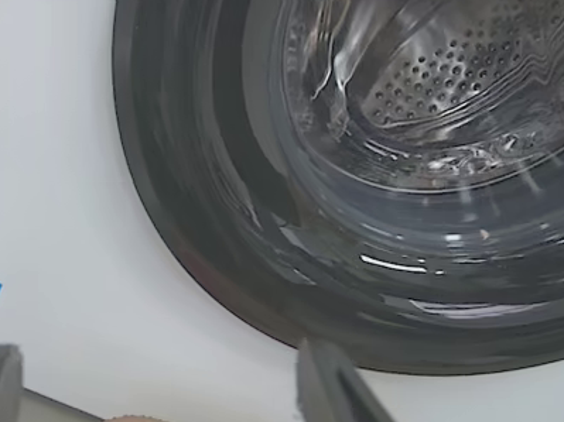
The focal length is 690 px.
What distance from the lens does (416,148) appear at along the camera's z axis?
59.4 cm

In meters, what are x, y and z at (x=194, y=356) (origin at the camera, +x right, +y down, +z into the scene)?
(-0.082, 0.136, 0.640)

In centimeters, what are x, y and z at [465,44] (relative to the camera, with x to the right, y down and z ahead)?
(12.9, -11.8, 55.5)

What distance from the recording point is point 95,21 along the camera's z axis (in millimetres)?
476

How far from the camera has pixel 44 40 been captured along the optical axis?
0.48m

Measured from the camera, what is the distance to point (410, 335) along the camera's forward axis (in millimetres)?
600

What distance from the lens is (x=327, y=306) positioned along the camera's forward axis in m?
0.58

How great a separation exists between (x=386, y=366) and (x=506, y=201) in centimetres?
16.7

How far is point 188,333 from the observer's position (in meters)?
0.63

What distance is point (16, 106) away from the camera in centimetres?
50.7

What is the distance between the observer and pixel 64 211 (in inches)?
21.75

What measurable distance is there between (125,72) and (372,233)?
0.786 feet

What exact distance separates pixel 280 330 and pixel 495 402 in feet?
0.79

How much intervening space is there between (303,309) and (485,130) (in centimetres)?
19.9

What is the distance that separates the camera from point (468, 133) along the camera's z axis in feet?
1.94

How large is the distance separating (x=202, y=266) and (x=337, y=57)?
18.4cm

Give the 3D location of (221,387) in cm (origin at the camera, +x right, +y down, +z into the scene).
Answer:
(-5.9, 17.2, 66.5)

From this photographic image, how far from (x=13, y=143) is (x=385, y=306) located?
325mm
